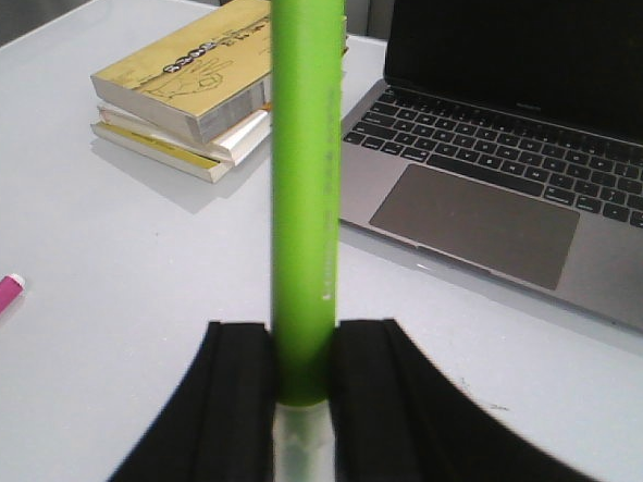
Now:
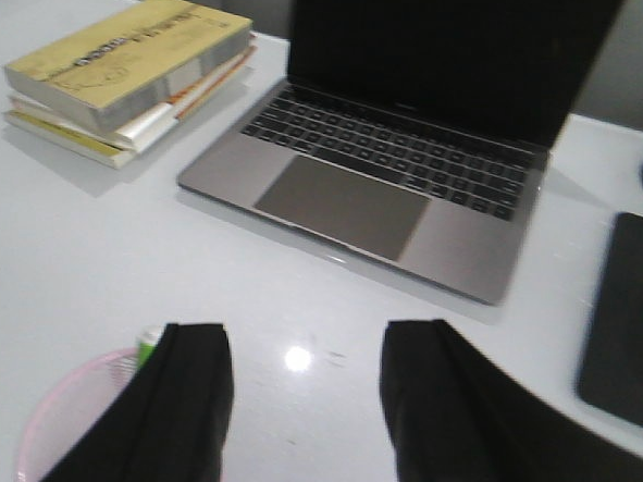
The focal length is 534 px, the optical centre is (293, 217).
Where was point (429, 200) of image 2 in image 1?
[577, 215]
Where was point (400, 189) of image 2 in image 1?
[539, 202]
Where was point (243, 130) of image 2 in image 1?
[345, 137]
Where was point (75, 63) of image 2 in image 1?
[165, 70]
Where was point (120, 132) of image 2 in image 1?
[217, 142]
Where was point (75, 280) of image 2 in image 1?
[178, 308]
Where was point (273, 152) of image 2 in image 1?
[383, 162]
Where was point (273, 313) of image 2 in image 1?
hidden
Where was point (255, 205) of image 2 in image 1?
[370, 221]
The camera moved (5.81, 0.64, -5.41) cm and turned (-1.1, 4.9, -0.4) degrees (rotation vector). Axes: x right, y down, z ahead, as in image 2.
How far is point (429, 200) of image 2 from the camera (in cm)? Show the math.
Match in image 1: (577, 215)
Lens distortion: small
Without the rotation = (577, 215) rotated by (1.1, -4.9, 0.4) degrees = (521, 207)
Disparity in x = 521 - 429 = 92 px
Pixels from centre = 521 - 293 = 228 px
Depth = (focal length * move right - pixels from centre * move ahead) / disparity = (534 * 5.81 - 228 * (-5.41)) / 92 = (3102.54 - (-1233.48)) / 92 = 4336.02 / 92 = 47.1 cm
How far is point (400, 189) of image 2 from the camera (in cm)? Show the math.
Match in image 1: (539, 202)
Lens distortion: small
Without the rotation = (539, 202) rotated by (1.1, -4.9, 0.4) degrees = (486, 194)
Disparity in x = 486 - 400 = 86 px
Pixels from centre = 486 - 293 = 193 px
Depth = (focal length * move right - pixels from centre * move ahead) / disparity = (534 * 5.81 - 193 * (-5.41)) / 86 = (3102.54 - (-1044.13)) / 86 = 4146.67 / 86 = 48.2 cm
